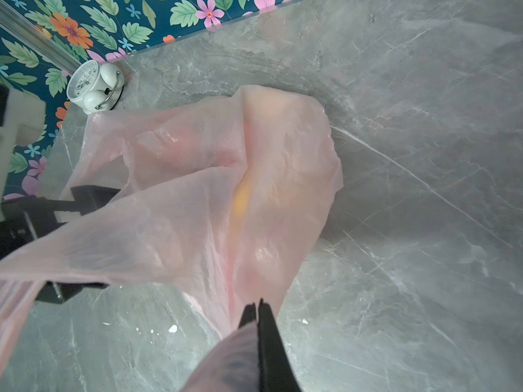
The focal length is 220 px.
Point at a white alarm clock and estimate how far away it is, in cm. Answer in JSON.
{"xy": [95, 87], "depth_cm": 46.6}
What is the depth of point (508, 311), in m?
0.186
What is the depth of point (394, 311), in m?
0.214
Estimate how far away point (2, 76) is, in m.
0.535
